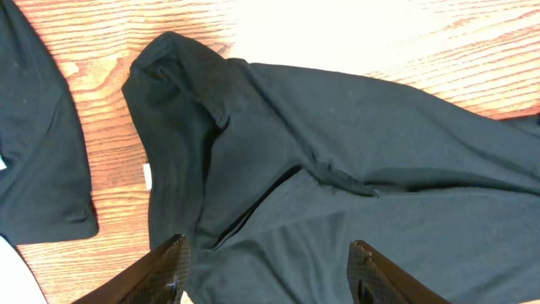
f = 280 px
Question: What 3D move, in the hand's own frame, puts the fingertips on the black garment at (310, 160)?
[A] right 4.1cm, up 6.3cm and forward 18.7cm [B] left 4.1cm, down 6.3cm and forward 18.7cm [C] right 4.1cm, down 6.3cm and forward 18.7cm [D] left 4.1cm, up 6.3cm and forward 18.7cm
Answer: [C] right 4.1cm, down 6.3cm and forward 18.7cm

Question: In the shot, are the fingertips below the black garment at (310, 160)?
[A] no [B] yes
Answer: [B] yes

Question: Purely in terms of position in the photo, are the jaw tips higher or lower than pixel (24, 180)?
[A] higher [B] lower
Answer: [B] lower

